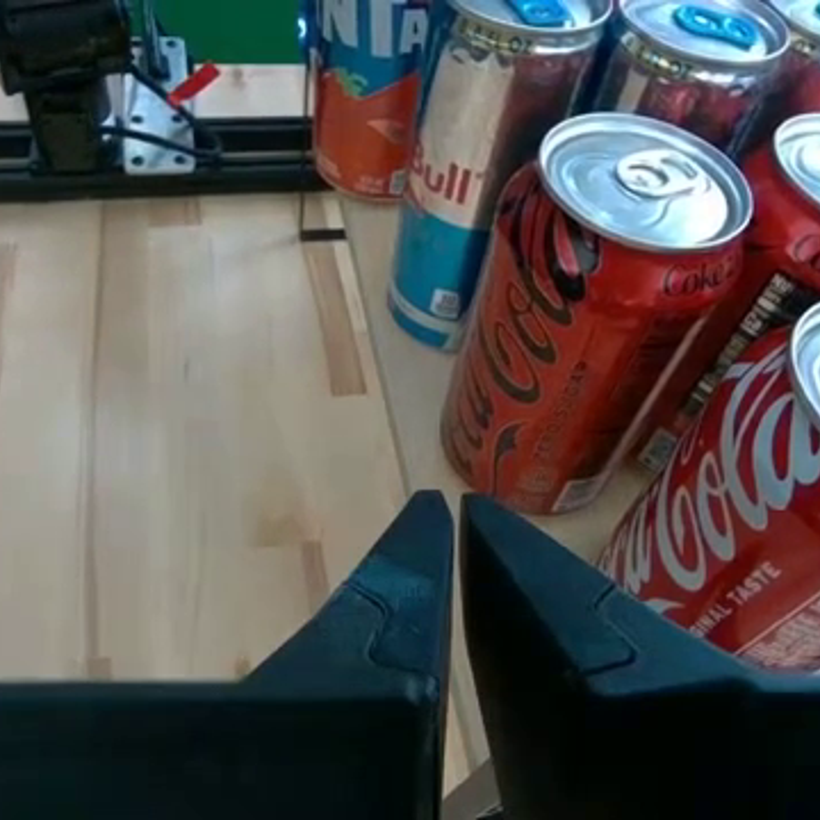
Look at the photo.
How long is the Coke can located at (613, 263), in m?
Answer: 0.123 m
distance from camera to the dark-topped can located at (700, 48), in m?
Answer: 0.207 m
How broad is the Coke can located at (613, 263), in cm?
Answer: 5.4 cm
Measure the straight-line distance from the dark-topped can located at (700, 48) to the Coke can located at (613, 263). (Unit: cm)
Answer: 8.4 cm
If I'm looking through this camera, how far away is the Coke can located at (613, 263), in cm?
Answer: 17.1 cm
